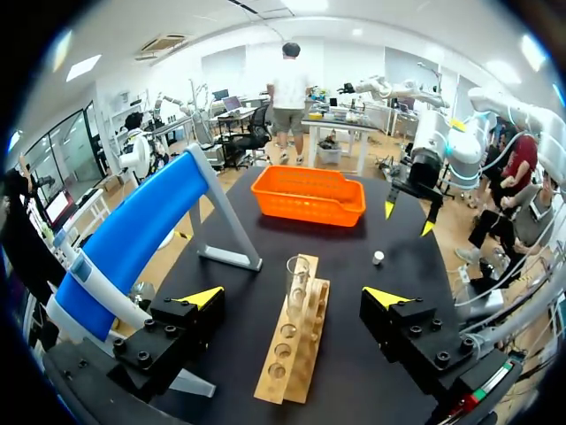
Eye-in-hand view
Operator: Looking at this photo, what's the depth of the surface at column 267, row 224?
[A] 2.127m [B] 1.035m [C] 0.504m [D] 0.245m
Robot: [C] 0.504m
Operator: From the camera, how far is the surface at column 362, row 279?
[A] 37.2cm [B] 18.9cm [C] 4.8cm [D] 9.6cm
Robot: [A] 37.2cm
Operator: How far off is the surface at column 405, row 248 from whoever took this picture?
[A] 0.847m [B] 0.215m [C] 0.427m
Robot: [C] 0.427m
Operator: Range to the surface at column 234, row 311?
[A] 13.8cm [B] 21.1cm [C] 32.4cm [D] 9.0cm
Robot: [C] 32.4cm
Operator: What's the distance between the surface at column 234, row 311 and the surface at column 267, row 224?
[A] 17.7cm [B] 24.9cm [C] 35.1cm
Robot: [B] 24.9cm
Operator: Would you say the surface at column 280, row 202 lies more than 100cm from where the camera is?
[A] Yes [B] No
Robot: [B] No
